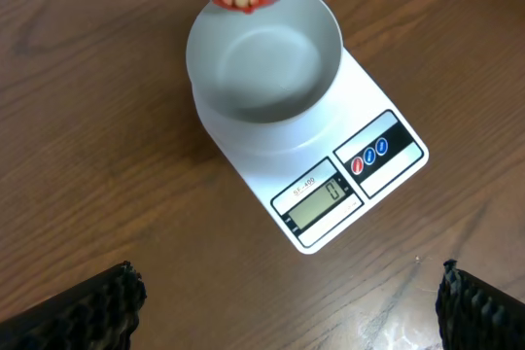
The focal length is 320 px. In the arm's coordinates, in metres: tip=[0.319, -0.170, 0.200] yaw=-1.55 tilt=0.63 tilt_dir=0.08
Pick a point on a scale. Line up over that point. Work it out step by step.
Scale: at (323, 161)
Spot straight below the gripper: (299, 250)
Offset right in the image ≈ 0.021 m
Offset up in the image ≈ 0.080 m
Image right, in the arm's axes = (cos(yaw), sin(yaw)) = (cos(-1.55), sin(-1.55)) = (0.021, -1.000)
Image up, in the arm's axes = (-sin(yaw), cos(yaw)) = (1.000, 0.021)
Move = offset right × image right + offset up × image up = 0.021 × (0.021, -1.000) + 0.080 × (1.000, 0.021) = (0.080, -0.019) m
New position = tip + move = (0.319, -0.170) + (0.080, -0.019) = (0.399, -0.189) m
Distance to move = √(0.080² + (-0.019)²) = 0.082 m
Lined up before the move (within 0.02 m)? 0.082 ≥ 0.02, so no
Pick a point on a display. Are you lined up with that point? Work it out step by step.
Display: at (330, 193)
Spot straight below the gripper: (299, 250)
Offset right in the image ≈ 0.027 m
Offset up in the image ≈ 0.050 m
Image right, in the arm's axes = (cos(yaw), sin(yaw)) = (cos(-1.55), sin(-1.55)) = (0.021, -1.000)
Image up, in the arm's axes = (-sin(yaw), cos(yaw)) = (1.000, 0.021)
Move = offset right × image right + offset up × image up = 0.027 × (0.021, -1.000) + 0.050 × (1.000, 0.021) = (0.051, -0.026) m
New position = tip + move = (0.319, -0.170) + (0.051, -0.026) = (0.370, -0.196) m
Distance to move = √(0.051² + (-0.026)²) = 0.057 m
Lined up (within 0.02 m)? 0.057 ≥ 0.02, so no
